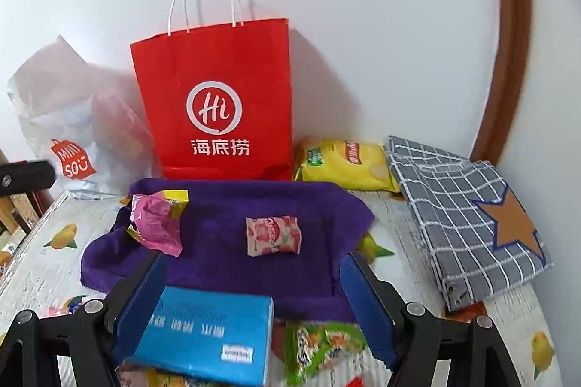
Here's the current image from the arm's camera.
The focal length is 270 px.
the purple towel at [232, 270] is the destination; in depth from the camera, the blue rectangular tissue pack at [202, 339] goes farther
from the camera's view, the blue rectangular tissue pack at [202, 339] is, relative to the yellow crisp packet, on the left.
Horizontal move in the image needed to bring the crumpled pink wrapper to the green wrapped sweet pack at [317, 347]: right.
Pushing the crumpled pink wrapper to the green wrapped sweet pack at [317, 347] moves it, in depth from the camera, closer
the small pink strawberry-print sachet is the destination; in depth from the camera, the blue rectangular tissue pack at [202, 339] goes farther
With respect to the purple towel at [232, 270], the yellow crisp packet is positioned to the right in the frame.
